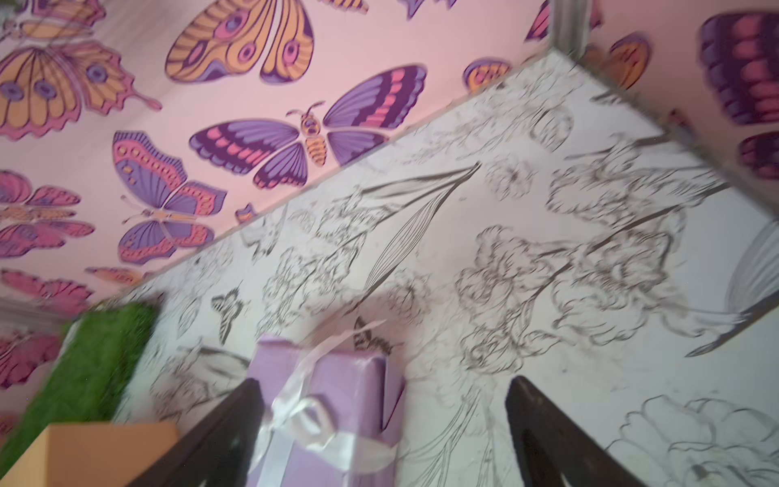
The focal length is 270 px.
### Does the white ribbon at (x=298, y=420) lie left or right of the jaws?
left

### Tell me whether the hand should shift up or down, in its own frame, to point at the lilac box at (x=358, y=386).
down

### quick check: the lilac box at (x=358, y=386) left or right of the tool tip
left

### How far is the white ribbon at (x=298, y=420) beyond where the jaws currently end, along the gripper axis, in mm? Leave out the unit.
67

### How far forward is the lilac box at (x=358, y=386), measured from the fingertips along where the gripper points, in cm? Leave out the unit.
7.4

